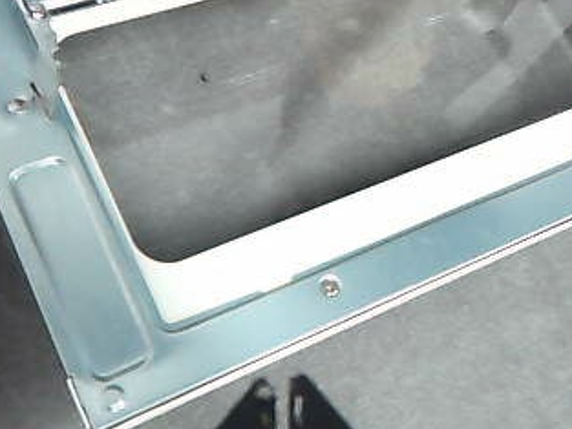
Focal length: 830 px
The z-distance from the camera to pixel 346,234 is 10.9 inches.
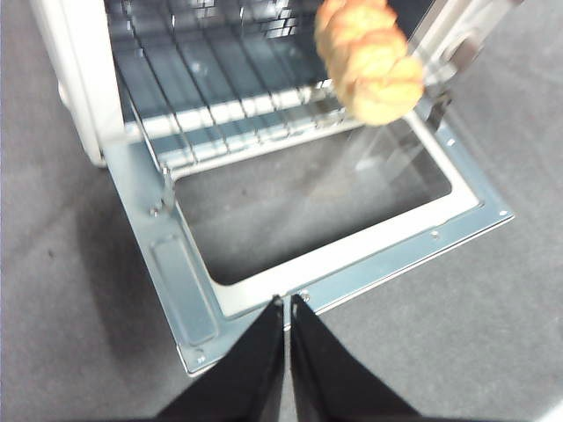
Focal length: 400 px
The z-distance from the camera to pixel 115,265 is 11.2 inches.
